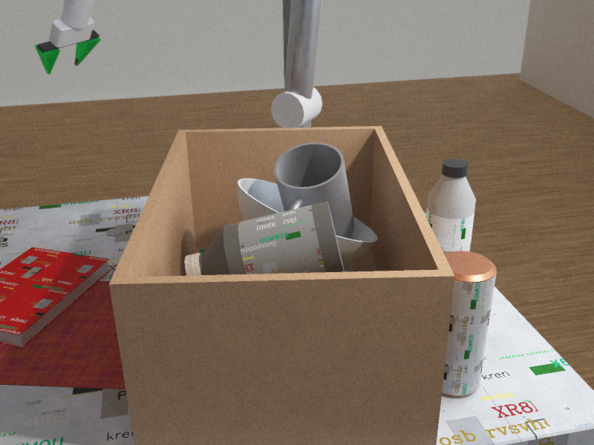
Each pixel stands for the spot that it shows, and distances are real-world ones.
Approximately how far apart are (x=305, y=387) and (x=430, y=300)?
0.13m

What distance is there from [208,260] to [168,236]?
112 mm

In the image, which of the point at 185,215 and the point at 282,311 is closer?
the point at 282,311

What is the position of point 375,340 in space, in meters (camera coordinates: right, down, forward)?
(0.062, 0.093, 0.511)

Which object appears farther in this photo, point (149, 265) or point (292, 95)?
point (292, 95)

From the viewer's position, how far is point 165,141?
4054mm

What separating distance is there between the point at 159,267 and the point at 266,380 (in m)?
0.17

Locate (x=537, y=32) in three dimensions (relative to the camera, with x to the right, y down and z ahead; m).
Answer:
(1.892, -1.495, 5.065)

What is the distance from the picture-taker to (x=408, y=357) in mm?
520

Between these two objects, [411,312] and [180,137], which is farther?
[180,137]

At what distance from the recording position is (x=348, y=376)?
0.53 m

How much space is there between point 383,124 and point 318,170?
3.67 m

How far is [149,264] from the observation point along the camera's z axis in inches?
22.85

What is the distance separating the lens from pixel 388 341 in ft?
1.68

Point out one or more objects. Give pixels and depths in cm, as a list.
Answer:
- can (468, 321): 57.4 cm

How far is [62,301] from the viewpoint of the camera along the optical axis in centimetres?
75.2

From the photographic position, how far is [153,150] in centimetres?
390.4

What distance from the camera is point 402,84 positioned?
532.3 centimetres
